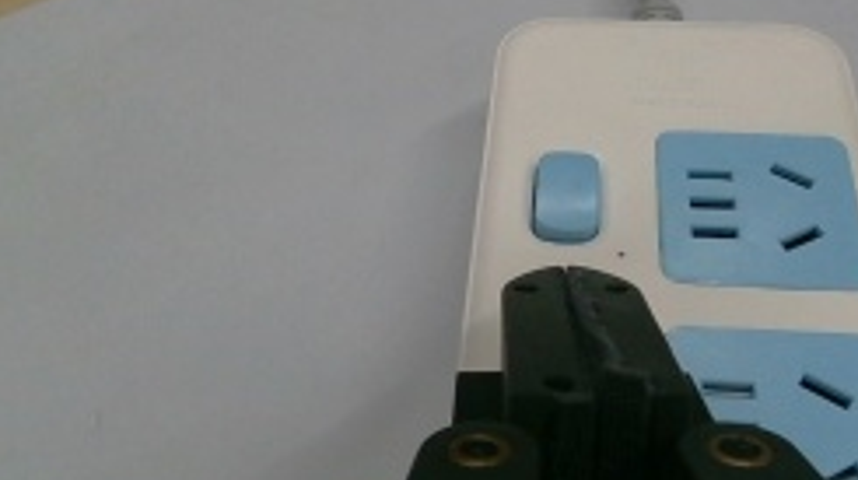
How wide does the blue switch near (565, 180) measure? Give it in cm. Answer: That'd be about 1.1 cm.
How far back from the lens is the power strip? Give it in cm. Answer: 13.5 cm or so.
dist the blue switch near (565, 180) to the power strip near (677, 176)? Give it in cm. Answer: About 2.0 cm apart.
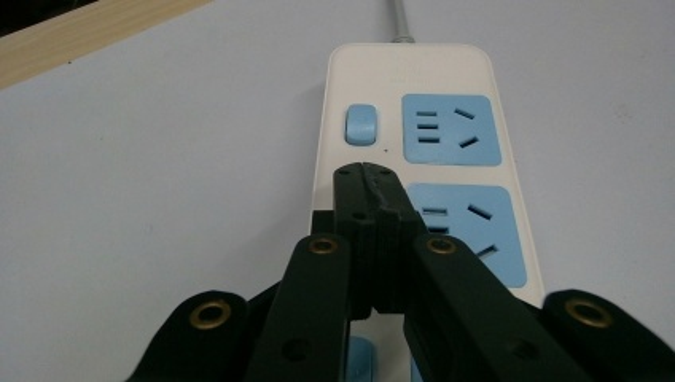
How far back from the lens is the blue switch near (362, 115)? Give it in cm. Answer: 13.2 cm or so.
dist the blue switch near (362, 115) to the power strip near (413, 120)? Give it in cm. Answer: About 2.0 cm apart.
